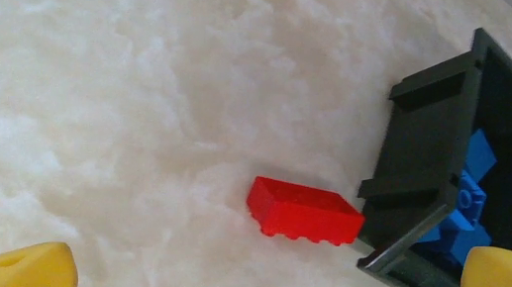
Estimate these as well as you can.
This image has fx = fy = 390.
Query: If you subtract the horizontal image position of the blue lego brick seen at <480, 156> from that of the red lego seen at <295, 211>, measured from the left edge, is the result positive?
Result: No
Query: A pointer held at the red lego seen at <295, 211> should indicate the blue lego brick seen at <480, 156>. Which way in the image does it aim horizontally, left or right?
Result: Right
